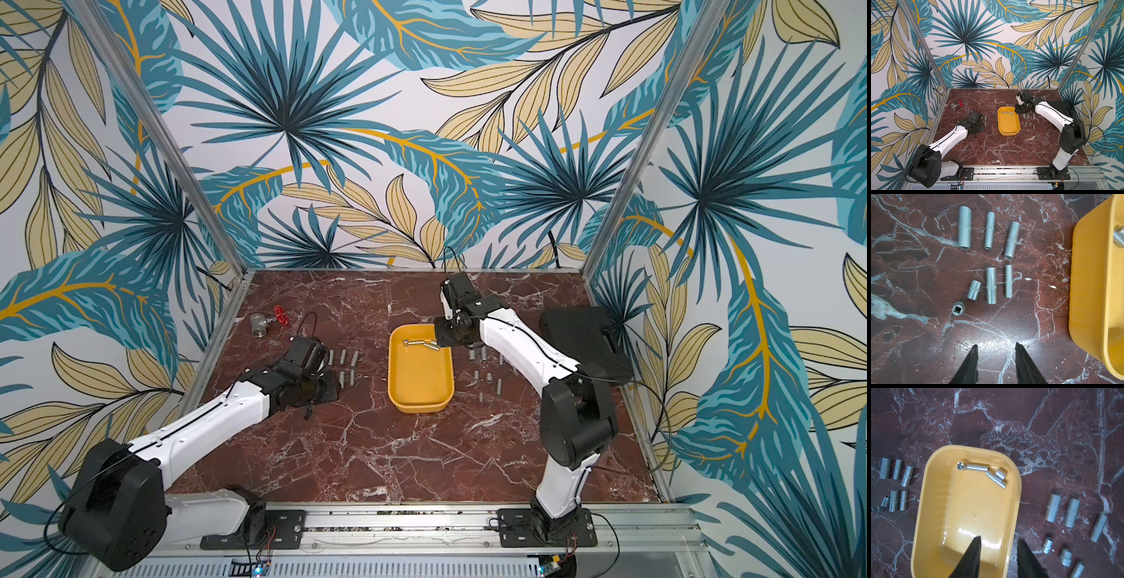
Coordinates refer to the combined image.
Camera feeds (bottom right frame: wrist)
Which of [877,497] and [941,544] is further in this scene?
[877,497]

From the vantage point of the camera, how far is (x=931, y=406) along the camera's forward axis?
0.832 feet

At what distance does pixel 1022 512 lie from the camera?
0.22 metres

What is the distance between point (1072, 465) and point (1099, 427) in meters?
0.08

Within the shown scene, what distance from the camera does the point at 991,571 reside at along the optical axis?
221mm

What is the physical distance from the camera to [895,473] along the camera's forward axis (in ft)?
0.85

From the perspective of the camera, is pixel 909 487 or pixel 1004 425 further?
pixel 909 487

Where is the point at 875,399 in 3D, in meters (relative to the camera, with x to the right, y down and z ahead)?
(-0.327, -0.208, 0.283)

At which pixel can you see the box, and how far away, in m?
(974, 515), 0.233 m

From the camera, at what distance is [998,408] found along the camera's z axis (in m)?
0.23

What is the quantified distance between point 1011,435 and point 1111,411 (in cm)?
18.2

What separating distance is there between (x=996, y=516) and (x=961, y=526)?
0.08 metres

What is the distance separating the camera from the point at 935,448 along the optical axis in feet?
0.83

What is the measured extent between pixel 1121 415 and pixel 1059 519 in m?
0.21

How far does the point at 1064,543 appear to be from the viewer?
0.680 feet

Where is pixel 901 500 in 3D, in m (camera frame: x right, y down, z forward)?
(-0.231, 0.039, 0.257)

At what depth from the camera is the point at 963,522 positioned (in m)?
0.24
